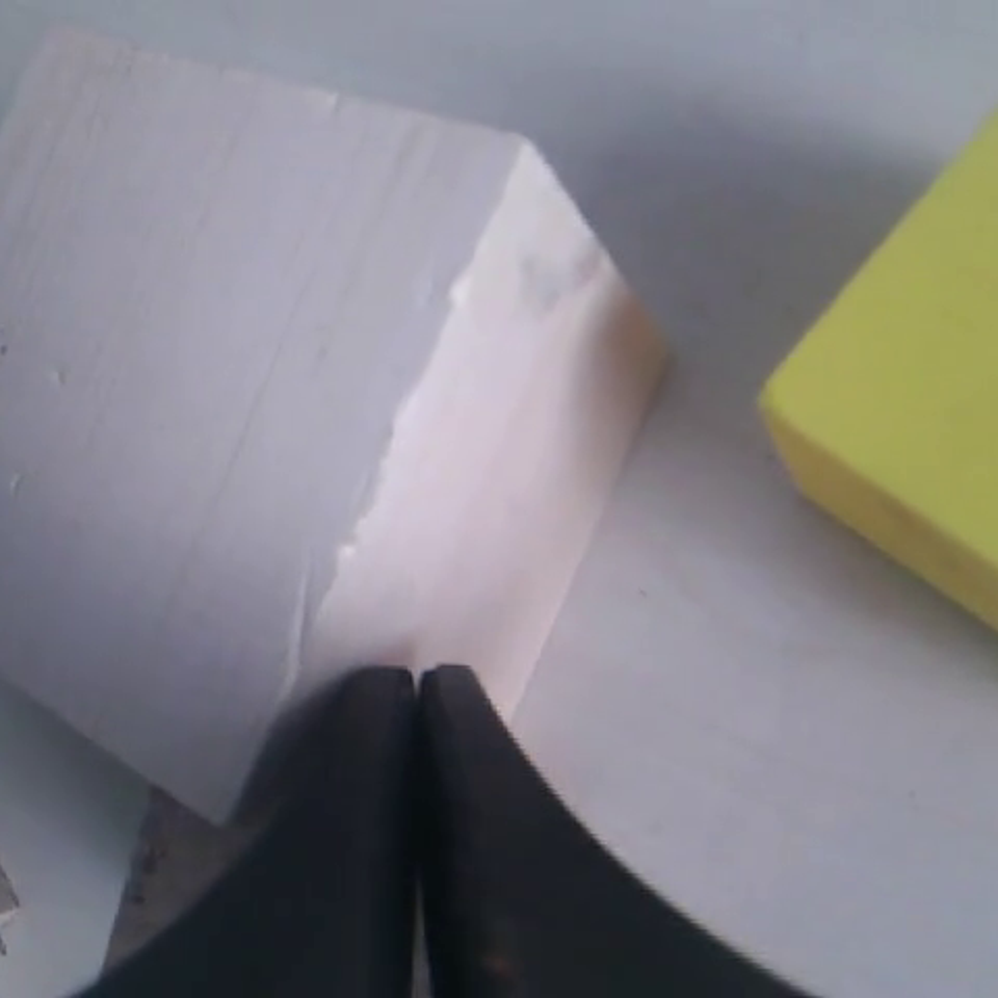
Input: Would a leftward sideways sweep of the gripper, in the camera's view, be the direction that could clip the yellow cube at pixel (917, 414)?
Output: no
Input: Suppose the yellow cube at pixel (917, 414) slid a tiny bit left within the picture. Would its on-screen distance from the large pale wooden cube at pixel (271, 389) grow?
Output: no
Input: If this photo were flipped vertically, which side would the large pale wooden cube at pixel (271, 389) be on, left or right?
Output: left
